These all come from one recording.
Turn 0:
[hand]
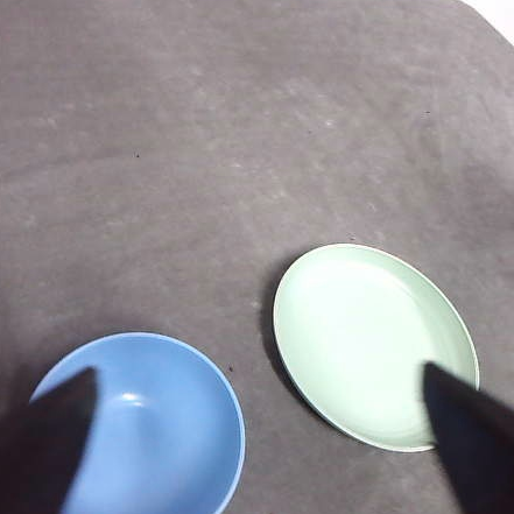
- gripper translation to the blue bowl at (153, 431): 7.8 centimeters to the left; 18.2 centimeters down; 20.5 centimeters forward
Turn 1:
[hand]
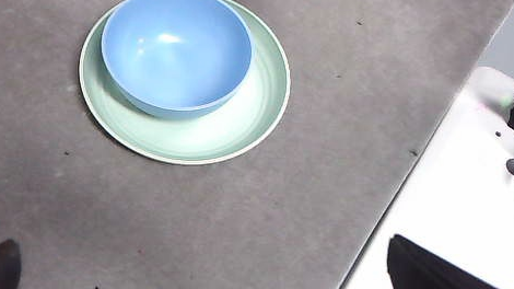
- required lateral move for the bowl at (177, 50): Left
